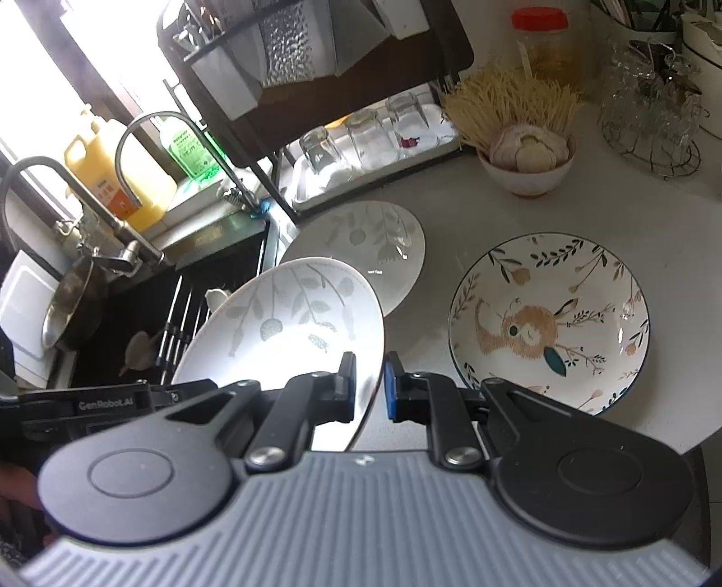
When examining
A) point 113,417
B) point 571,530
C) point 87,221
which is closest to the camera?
point 571,530

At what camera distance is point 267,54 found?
0.308 meters

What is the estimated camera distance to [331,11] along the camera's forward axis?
0.281m

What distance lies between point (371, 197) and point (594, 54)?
0.459 meters

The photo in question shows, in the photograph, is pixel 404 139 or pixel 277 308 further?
pixel 404 139

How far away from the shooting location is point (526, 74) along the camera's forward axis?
1.388 feet

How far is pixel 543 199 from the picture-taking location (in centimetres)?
35.0

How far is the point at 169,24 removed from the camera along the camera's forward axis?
25.4 cm

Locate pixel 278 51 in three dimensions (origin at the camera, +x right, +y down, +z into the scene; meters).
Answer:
(-0.099, -0.256, 0.308)

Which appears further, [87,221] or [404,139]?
[87,221]

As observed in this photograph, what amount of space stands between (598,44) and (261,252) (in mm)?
663

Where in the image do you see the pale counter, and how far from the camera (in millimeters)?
[564, 212], 328 millimeters

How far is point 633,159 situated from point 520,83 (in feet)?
0.630

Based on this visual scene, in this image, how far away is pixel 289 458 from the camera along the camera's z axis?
0.179 ft

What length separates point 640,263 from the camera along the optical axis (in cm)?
25.7

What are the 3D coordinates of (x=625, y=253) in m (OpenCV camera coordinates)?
(0.269, -0.026, 0.271)

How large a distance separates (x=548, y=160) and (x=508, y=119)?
0.070 meters

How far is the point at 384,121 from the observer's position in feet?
1.494
